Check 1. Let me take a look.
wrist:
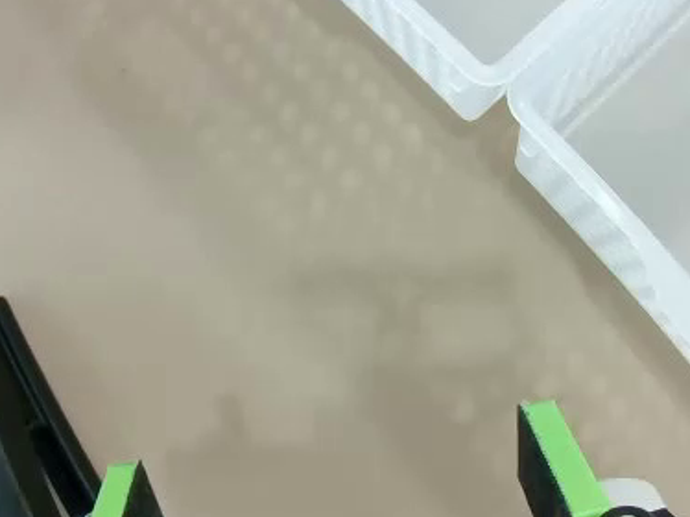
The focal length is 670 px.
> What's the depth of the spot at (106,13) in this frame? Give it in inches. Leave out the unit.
10.6
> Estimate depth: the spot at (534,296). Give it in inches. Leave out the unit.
9.5
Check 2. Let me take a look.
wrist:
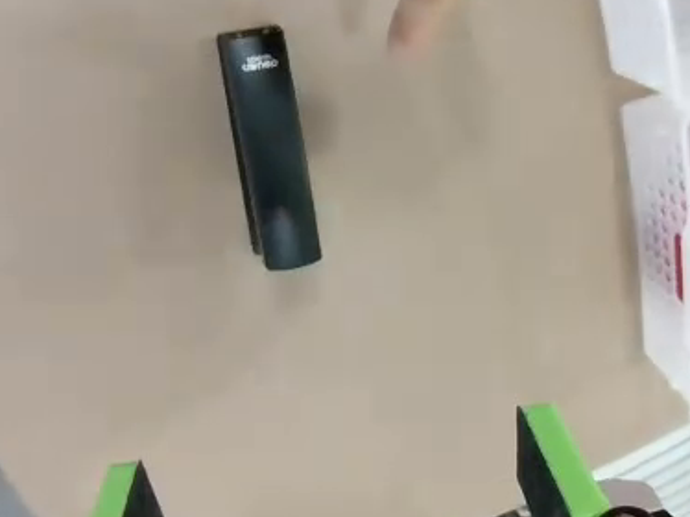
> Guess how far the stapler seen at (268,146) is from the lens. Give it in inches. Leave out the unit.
11.8
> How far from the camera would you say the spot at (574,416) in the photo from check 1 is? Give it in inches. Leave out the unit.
9.2
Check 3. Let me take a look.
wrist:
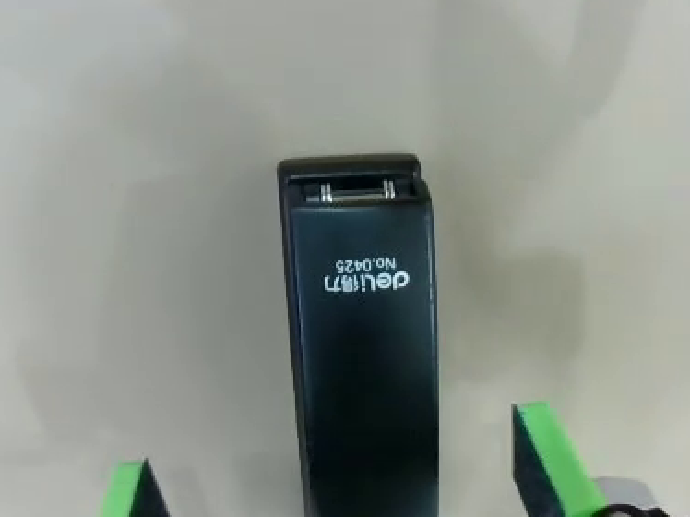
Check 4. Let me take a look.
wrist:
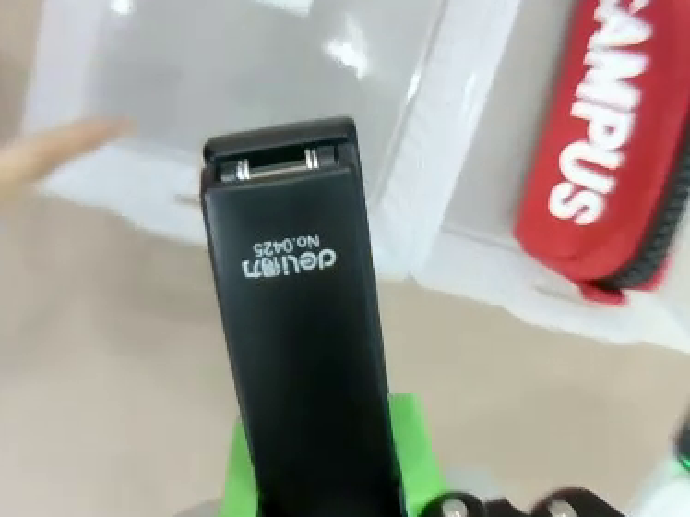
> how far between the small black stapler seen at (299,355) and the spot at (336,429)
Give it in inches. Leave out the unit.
0.6
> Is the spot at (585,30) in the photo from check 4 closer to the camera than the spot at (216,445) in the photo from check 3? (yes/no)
No.
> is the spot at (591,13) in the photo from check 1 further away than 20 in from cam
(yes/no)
No.
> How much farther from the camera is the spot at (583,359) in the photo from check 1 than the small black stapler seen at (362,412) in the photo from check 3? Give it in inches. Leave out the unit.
4.2
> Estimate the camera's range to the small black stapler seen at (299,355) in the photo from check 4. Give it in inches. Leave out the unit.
4.6
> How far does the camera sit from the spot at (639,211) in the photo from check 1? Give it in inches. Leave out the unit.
9.4
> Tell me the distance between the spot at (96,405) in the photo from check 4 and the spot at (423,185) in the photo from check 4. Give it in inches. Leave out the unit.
11.0
